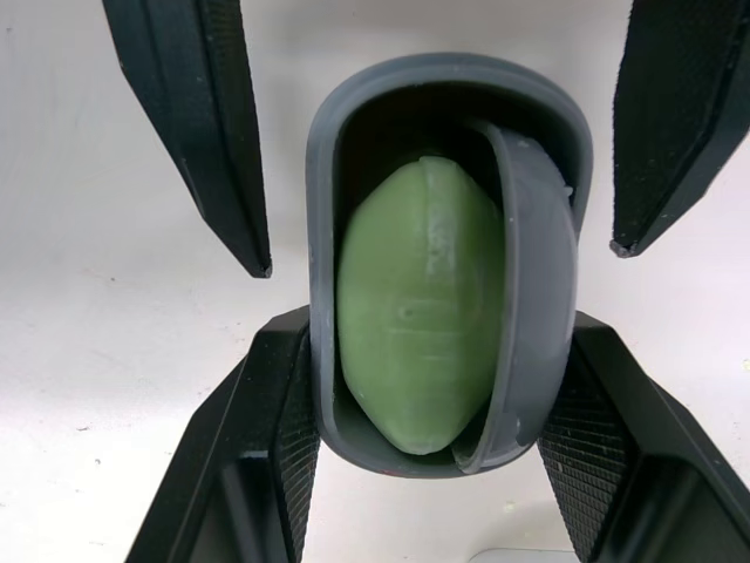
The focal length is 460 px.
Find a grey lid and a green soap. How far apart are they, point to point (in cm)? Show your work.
Grey lid: pixel (533, 283), depth ≈ 6.0 cm
Green soap: pixel (409, 305), depth ≈ 6.1 cm
Difference across the image ≈ 1.6 cm
Depth difference = 6.1 - 6.0 = 0.1 cm
Straight-line distance = √(difference across the image² + depth difference²) = √(1.6² + 0.1²) = 1.6 cm
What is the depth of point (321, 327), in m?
0.07
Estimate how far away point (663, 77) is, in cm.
7.4
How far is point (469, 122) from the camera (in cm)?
6.6
